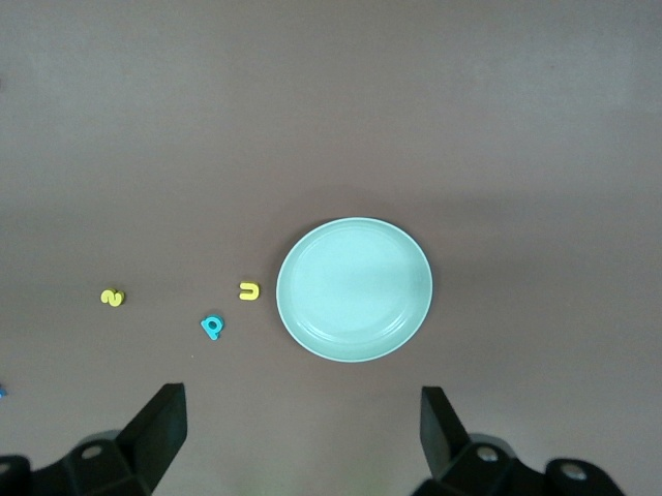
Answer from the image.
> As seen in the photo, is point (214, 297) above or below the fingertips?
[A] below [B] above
B
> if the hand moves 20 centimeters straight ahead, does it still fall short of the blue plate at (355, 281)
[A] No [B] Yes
B
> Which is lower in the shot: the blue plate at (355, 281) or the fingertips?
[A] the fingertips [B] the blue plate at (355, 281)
A
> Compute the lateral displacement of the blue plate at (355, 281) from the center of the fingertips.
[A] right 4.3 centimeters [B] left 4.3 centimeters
A
